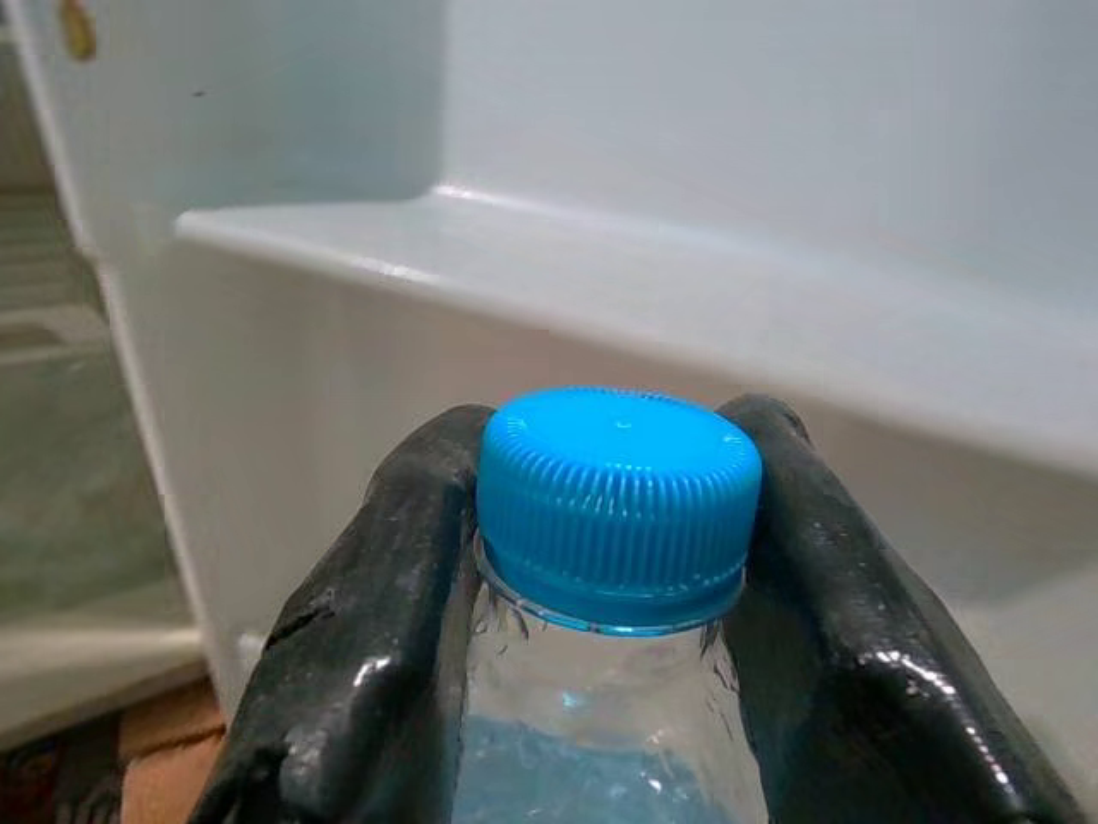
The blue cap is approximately 28 millimetres in width.
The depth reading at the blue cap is 65 millimetres.
